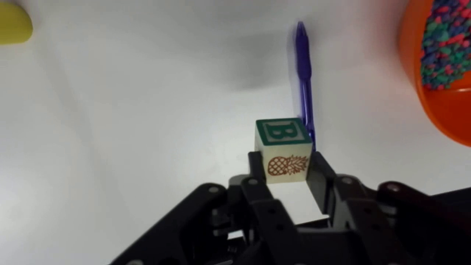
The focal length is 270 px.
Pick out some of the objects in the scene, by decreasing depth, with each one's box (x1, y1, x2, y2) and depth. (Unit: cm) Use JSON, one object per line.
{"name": "orange bowl", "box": [399, 0, 471, 146], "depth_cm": 23.2}
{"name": "purple pen", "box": [295, 22, 316, 151], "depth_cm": 22.8}
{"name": "yellow object", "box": [0, 2, 33, 45], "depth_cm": 19.2}

